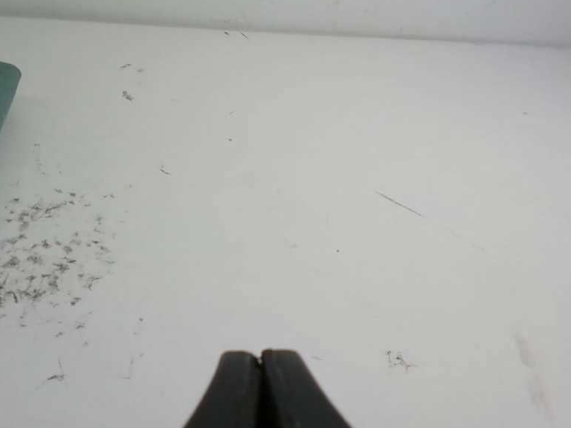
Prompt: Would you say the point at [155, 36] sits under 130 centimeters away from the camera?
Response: Yep

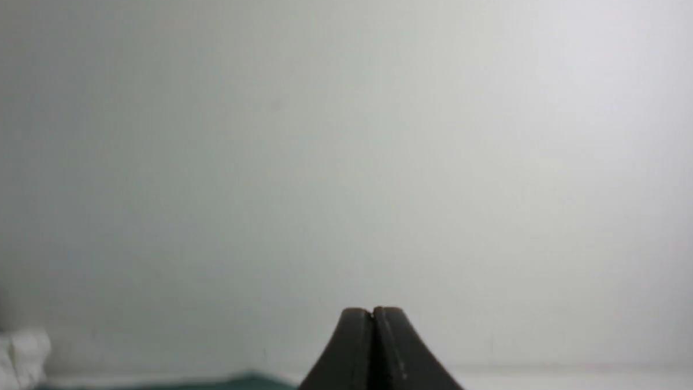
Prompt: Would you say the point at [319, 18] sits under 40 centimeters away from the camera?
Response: Nope

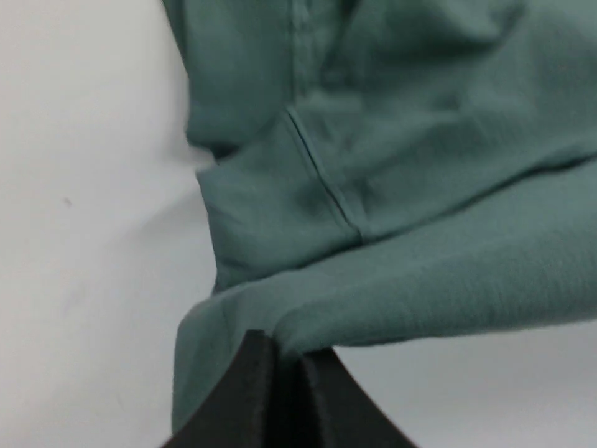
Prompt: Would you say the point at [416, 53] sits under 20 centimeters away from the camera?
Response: Nope

